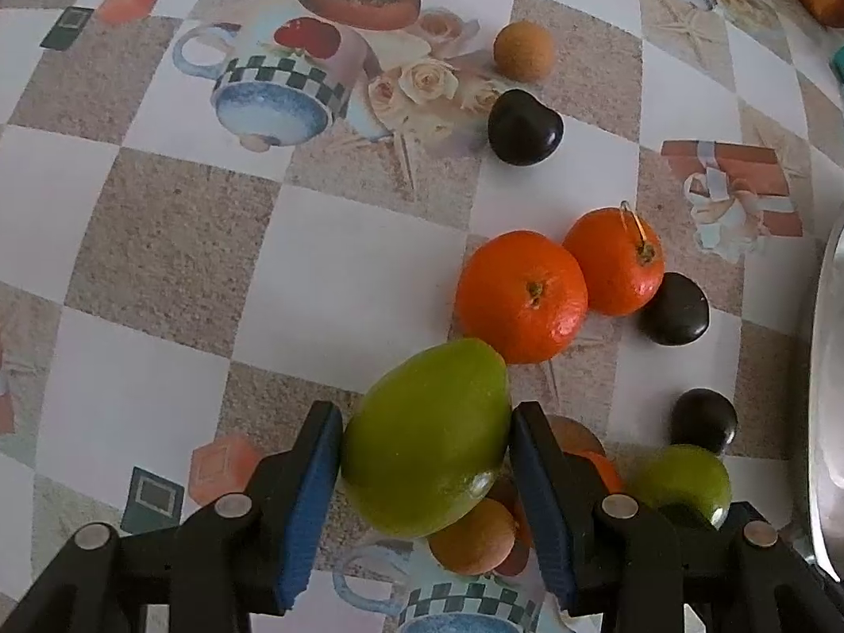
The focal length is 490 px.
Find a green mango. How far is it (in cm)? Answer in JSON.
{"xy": [426, 437], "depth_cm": 10.5}
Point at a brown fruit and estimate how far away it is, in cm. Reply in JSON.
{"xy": [523, 49], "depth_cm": 16.8}
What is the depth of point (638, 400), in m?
0.171
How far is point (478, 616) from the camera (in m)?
0.144
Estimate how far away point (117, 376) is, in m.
0.139
